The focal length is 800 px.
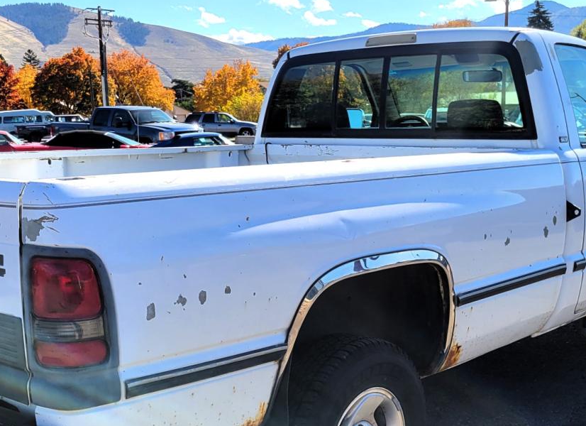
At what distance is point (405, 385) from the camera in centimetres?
308

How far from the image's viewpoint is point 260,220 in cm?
245

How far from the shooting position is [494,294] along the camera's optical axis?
11.4ft

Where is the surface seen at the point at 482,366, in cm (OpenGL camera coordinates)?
(125, -102, -536)

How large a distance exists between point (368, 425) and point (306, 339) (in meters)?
0.43

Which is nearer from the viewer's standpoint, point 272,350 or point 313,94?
point 272,350

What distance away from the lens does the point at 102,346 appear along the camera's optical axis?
2.12m

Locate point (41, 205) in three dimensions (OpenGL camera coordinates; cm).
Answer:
(-66, 2, -206)

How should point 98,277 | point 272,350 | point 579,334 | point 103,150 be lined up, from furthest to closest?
point 579,334, point 103,150, point 272,350, point 98,277

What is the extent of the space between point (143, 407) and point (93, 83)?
77.1 meters

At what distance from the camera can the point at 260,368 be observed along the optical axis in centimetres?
249

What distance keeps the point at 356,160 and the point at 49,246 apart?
4.97 ft

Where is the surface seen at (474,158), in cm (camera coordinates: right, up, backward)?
(76, 22, -342)

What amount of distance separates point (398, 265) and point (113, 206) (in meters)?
1.21

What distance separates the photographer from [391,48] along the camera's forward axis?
462cm

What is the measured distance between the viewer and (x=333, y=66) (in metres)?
4.83

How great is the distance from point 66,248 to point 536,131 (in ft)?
8.72

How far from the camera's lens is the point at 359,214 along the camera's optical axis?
9.15ft

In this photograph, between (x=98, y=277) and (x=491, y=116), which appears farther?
(x=491, y=116)

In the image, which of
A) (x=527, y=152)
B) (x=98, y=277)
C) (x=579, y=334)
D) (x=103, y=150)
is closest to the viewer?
(x=98, y=277)

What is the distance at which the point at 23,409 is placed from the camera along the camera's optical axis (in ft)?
7.19

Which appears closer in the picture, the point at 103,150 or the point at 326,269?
the point at 326,269

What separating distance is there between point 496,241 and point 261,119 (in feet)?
7.25
